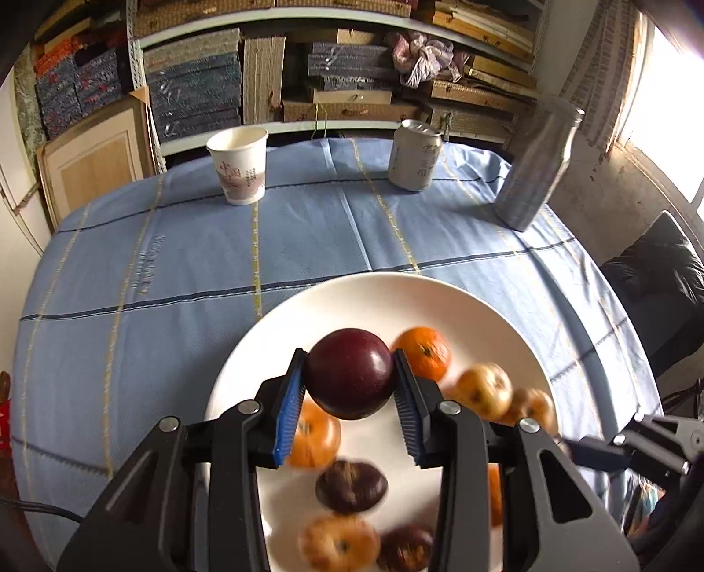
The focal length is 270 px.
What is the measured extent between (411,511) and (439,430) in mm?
125

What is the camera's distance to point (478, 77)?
0.828 metres

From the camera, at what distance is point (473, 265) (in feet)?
0.926

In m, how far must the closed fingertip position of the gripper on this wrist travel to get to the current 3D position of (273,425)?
0.062

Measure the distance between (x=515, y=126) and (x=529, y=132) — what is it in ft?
4.723

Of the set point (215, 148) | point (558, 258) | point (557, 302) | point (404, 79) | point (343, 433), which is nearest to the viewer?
point (343, 433)

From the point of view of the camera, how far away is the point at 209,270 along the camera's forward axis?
0.244 m

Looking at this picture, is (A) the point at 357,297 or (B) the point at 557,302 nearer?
(A) the point at 357,297

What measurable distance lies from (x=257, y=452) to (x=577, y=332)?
1.142ft

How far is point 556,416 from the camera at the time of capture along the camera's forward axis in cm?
15.0

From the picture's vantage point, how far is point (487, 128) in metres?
1.096

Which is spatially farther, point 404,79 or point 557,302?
point 404,79

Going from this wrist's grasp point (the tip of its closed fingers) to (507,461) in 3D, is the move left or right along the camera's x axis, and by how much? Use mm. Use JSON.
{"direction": "right", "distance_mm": 50}

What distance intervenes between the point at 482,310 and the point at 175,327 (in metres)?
0.266

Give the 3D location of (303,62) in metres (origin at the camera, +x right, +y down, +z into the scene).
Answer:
(-0.183, -0.941, 0.810)

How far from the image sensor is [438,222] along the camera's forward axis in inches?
12.56

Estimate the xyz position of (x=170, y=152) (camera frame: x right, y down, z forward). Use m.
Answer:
(-0.767, -0.595, 0.875)

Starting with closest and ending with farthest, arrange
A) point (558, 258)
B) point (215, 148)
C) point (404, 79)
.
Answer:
point (215, 148), point (558, 258), point (404, 79)

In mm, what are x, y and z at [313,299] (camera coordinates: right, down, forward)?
(-25, 7, 195)

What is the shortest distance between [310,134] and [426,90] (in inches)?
21.29

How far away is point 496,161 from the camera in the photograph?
432mm

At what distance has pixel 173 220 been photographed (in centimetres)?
28.2

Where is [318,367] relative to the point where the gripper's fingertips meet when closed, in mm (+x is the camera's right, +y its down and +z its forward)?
(-11, -4, -26)

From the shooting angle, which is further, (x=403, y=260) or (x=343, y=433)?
(x=403, y=260)

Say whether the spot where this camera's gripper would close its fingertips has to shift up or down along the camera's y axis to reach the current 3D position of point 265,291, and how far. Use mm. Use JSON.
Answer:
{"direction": "up", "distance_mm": 33}

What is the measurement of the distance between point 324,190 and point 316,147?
4.41 inches

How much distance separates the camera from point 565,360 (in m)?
0.219
